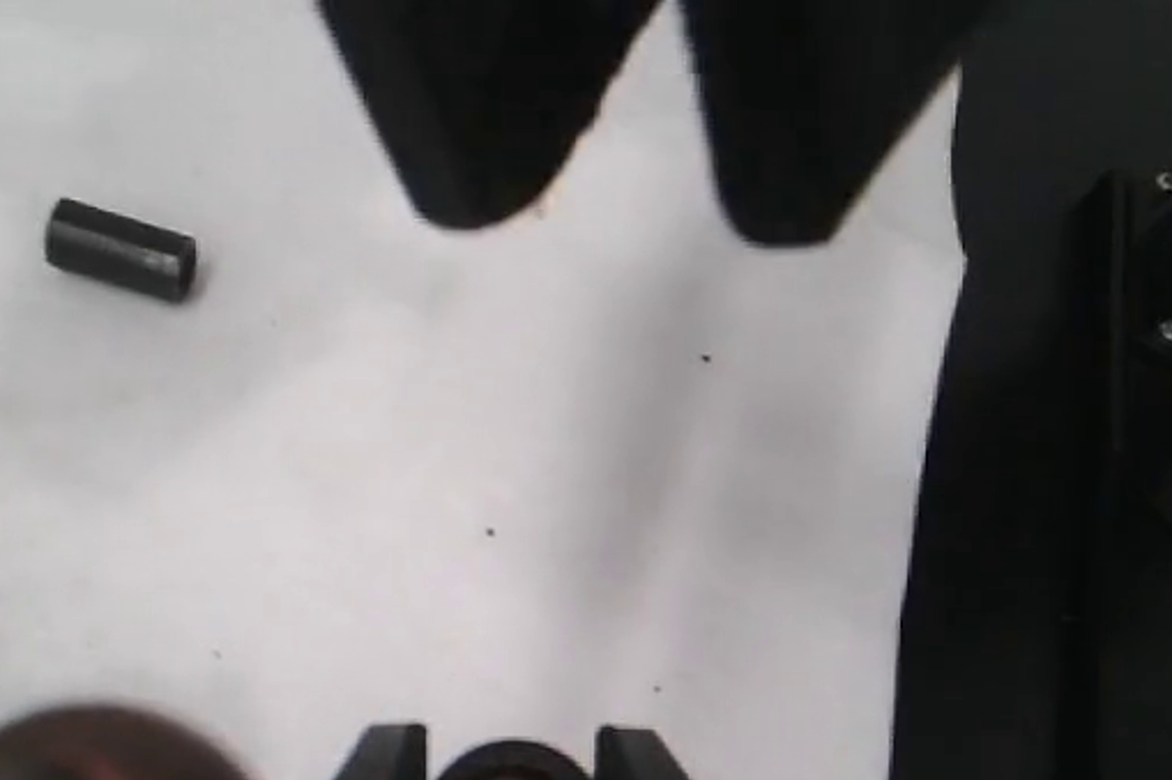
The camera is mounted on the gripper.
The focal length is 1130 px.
Operator: How far away from the viewer does the white cover sit, in cm?
Robot: The white cover is at a depth of 26.7 cm.
Operator: Give your best guess for how wide the spare sleeve is. (Unit: cm)
Robot: The spare sleeve measures 1.6 cm across.
